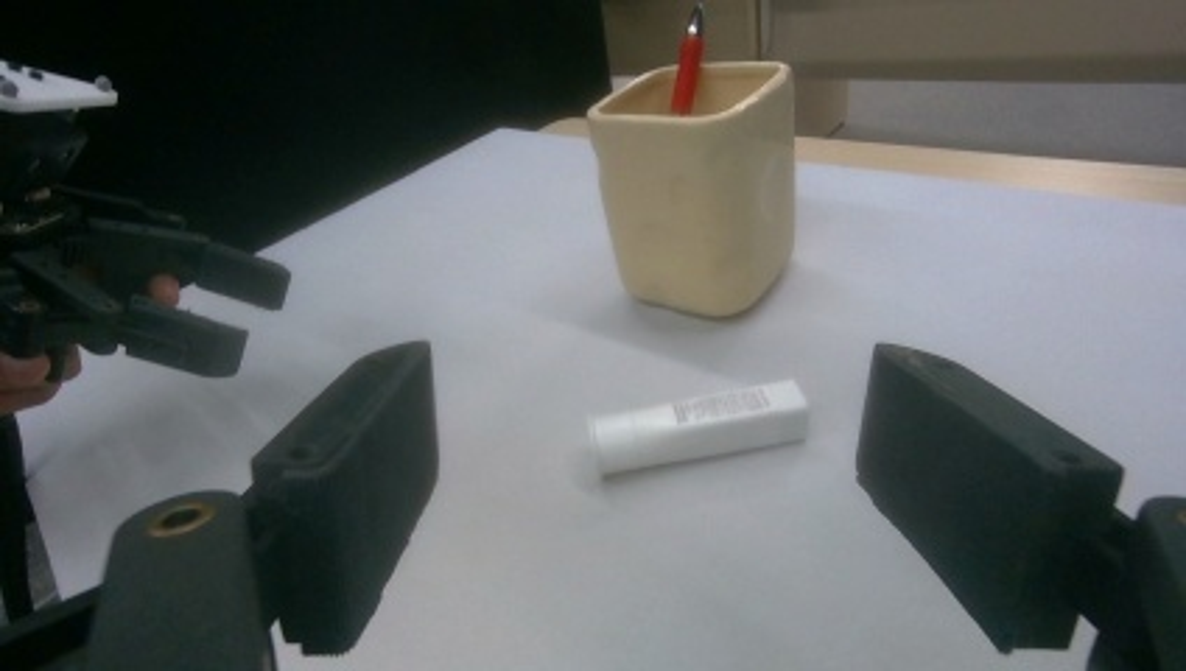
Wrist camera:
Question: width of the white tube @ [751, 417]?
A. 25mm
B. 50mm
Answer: A

